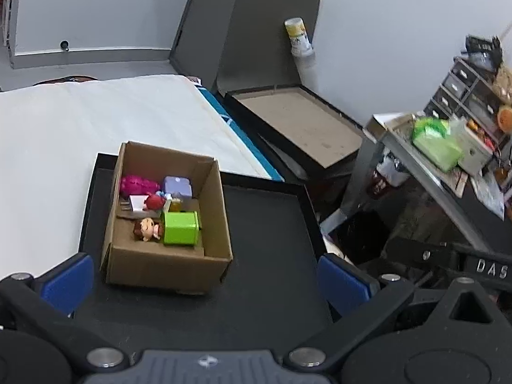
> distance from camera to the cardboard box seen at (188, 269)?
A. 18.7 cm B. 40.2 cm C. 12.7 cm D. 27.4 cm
B. 40.2 cm
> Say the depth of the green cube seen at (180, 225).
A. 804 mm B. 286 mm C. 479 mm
C. 479 mm
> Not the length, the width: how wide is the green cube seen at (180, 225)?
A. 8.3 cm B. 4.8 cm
B. 4.8 cm
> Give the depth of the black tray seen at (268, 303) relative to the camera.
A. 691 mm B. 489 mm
B. 489 mm
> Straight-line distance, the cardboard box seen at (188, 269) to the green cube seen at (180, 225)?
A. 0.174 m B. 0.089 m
B. 0.089 m
